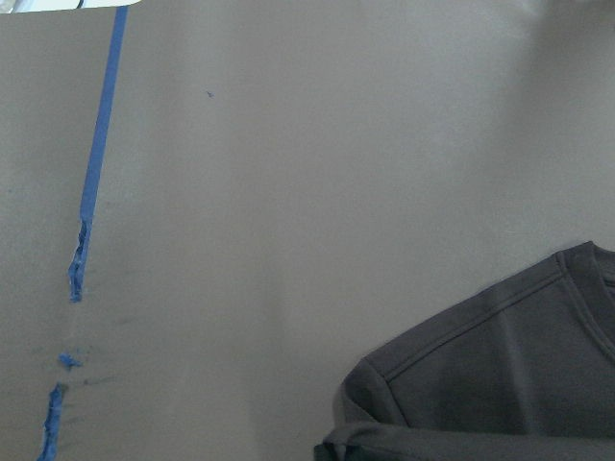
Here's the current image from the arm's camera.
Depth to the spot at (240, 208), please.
0.295 m.
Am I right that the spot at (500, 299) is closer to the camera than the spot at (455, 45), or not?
Yes.
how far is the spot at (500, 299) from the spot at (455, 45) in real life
0.203 m.
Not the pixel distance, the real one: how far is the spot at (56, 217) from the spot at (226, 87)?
0.150 m.
